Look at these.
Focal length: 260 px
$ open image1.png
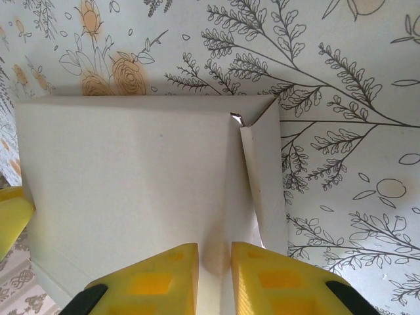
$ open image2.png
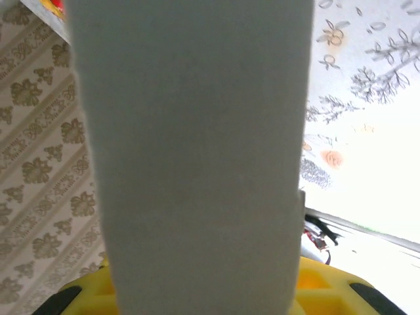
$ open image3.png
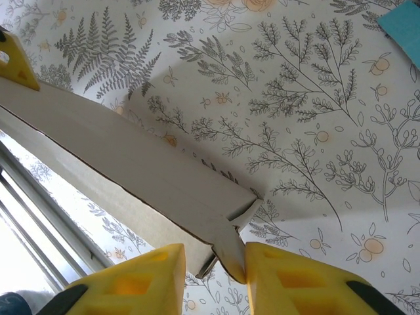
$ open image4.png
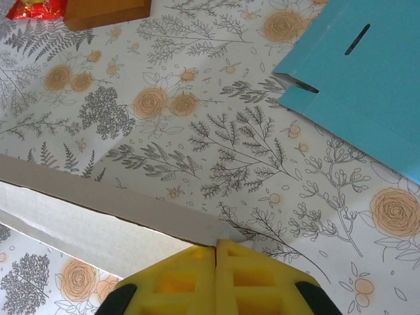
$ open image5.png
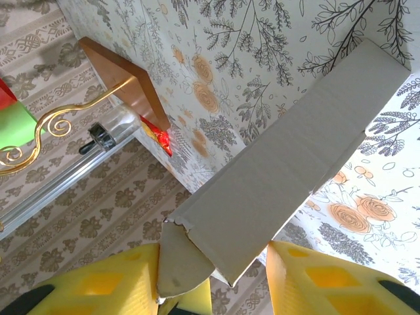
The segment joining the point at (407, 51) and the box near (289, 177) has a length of 3.4 inches.
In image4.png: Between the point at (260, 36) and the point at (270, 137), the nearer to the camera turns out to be the point at (270, 137).
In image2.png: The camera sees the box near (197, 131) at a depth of 2.0 inches.
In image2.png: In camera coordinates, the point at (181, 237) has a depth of 2.2 inches.
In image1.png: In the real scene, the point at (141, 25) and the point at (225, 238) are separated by 4.2 inches, point to point.
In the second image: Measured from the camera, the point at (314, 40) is 5.2 inches away.
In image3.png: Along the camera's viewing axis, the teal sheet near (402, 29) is 7.2 inches out.
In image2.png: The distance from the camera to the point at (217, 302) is 2.3 inches.
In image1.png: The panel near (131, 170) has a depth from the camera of 4.6 inches.
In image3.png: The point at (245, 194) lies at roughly 8.1 inches from the camera.
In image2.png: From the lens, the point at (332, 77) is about 5.7 inches away.
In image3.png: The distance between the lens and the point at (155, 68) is 10.6 inches.
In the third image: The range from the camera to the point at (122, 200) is 4.4 inches.
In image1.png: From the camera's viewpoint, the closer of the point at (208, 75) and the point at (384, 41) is the point at (384, 41).
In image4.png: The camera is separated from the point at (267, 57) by 11.0 inches.
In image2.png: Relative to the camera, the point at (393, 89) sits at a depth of 4.9 inches.
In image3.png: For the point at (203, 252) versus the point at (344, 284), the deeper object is the point at (203, 252).
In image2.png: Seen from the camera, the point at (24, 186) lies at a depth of 25.0 inches.
